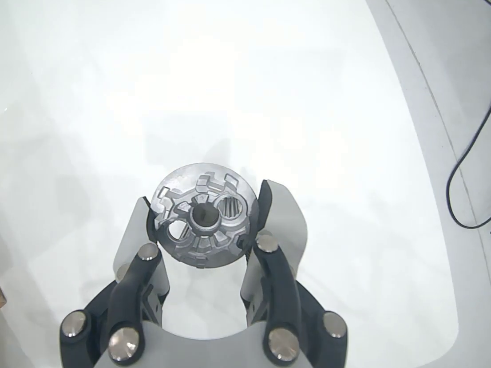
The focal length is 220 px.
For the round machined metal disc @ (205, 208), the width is 5.1 cm.
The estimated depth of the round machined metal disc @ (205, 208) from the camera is 10.4 cm.
